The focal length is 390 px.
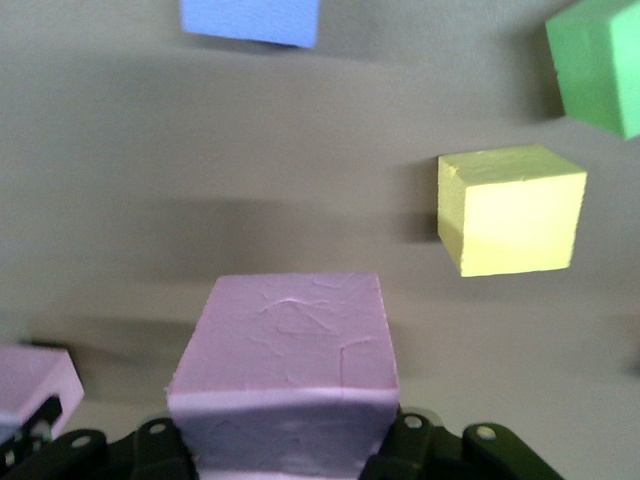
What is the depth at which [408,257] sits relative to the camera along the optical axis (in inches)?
11.32

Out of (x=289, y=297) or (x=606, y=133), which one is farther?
(x=606, y=133)

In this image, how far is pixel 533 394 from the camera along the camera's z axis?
354mm

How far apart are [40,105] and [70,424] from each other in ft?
1.054

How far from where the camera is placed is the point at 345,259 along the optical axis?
29.0cm

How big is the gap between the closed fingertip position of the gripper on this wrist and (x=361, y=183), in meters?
0.144

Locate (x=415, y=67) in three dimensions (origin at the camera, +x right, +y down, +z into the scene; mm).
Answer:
(54, -102, 225)

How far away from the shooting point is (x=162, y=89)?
234 mm

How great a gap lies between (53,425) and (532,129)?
0.422 m

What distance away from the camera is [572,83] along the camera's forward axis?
21.2 centimetres

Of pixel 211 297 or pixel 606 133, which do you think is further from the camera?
pixel 606 133

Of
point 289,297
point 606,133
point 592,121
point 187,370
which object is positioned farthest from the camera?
point 606,133

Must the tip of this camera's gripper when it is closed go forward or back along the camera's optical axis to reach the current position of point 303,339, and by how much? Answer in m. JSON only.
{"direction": "back", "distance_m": 0.038}

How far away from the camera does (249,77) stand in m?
0.231

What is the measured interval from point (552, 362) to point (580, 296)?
0.235ft

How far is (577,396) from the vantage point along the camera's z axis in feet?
1.161

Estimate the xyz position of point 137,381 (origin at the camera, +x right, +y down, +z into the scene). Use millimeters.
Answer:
(-172, 130, 356)

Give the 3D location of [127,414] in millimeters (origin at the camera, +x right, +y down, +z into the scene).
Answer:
(-193, 171, 380)

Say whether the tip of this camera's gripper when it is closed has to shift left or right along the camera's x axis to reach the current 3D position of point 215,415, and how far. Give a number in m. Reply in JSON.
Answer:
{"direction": "left", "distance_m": 0.020}

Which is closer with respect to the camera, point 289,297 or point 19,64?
point 289,297

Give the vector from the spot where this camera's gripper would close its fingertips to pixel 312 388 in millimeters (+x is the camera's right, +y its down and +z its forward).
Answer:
(8, -18, -55)

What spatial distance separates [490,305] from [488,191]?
13.7cm

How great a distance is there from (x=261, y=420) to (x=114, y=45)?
225 millimetres

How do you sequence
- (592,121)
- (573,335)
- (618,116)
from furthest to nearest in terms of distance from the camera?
1. (573,335)
2. (592,121)
3. (618,116)

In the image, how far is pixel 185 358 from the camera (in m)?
0.119

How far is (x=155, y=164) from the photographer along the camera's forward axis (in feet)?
0.843

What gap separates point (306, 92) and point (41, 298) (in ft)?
0.891
